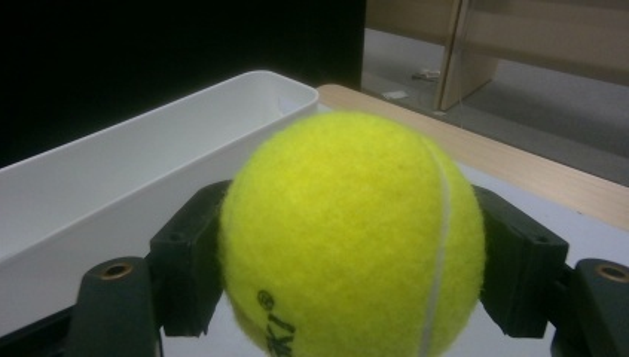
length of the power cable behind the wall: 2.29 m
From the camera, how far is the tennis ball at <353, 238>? It's about 6.2 cm away.
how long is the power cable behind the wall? the power cable behind the wall is 2.29 m long.
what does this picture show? a yellow tennis ball held between the black fingers of a gripper, with a white tray behind it.
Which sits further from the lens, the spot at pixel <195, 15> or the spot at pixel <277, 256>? That's the spot at pixel <195, 15>.
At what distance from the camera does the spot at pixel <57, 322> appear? 6.1 cm, roughly.
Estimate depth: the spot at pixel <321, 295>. Its depth is about 6.2 cm.
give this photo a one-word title gripped
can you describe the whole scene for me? a black gripper is holding a bright yellow tennis ball right in front of the camera. behind it there's a white tray on a pale surface with a wooden edge. further back there's a grey floor with some light wooden furniture, and the upper left is very dark.
